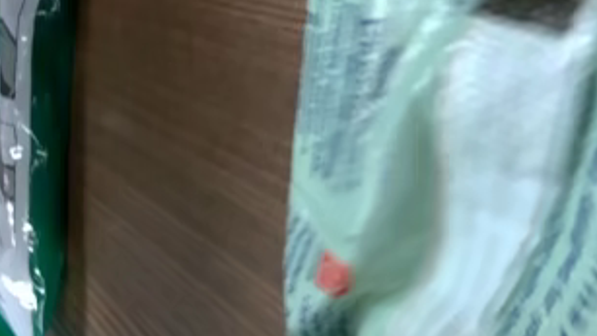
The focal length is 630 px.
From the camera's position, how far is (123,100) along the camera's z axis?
182 millimetres

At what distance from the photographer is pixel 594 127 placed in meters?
0.063

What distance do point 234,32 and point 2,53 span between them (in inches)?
3.93

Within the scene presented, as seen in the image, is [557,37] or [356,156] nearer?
[557,37]

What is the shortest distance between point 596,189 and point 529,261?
11mm

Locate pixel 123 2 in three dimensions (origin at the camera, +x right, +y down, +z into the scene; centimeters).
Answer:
(-4.8, -4.6, 17.4)

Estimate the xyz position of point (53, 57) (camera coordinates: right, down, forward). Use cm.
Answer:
(-7.7, -3.5, 20.0)

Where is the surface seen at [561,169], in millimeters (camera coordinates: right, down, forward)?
(28, 0, 66)

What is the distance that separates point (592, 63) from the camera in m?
0.061

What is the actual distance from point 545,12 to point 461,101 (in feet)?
0.044

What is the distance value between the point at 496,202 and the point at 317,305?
0.032 m

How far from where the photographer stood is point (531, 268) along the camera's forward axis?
7.0cm

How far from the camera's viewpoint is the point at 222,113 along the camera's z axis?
5.71 inches

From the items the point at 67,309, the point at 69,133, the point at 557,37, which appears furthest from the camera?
the point at 67,309

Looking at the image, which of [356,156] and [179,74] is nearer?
[356,156]

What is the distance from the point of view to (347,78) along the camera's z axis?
84mm

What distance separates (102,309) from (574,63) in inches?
7.53

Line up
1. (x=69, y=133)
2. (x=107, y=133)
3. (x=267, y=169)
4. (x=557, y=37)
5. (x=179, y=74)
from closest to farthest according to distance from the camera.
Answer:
(x=557, y=37)
(x=267, y=169)
(x=179, y=74)
(x=107, y=133)
(x=69, y=133)

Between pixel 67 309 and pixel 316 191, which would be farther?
pixel 67 309

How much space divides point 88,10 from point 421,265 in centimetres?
14.9

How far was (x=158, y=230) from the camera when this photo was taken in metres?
0.177

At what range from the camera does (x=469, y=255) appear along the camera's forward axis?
76 mm

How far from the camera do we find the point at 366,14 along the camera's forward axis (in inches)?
3.16
